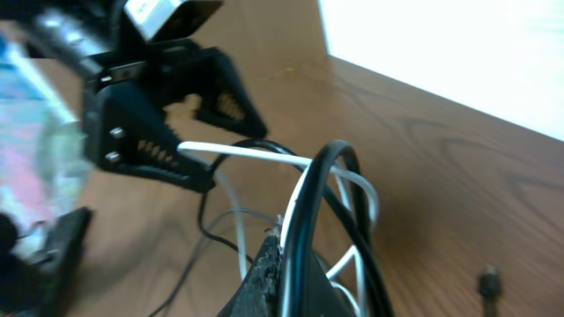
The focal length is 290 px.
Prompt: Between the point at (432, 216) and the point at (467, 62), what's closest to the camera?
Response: The point at (432, 216) is nearer the lens.

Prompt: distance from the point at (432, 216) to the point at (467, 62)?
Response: They're about 29.4 cm apart.

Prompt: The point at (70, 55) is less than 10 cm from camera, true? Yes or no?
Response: No.

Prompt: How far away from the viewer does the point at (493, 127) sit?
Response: It's roughly 44.8 cm from the lens.

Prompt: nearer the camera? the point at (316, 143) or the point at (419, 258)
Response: The closer one is the point at (419, 258).

